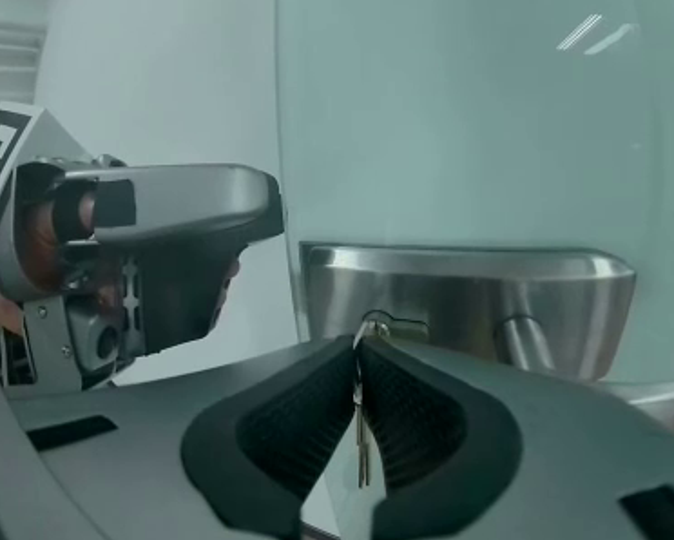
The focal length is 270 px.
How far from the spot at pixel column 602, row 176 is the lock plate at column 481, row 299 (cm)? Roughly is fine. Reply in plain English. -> Taking depth into account, the lock plate at column 481, row 299 and the spot at pixel column 602, row 176 are 9 cm apart.
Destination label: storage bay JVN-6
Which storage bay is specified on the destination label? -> The specified storage bay is JVN-6.
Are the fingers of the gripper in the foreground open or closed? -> Closed at the tips
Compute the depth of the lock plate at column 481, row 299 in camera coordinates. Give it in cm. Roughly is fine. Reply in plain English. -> As far as I can tell, the lock plate at column 481, row 299 is 13 cm from the camera.
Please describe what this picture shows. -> A gripper with dark, ribbed fingers holds a key at a metal lock fitting on a glass panel, with another mechanical device visible on the left.
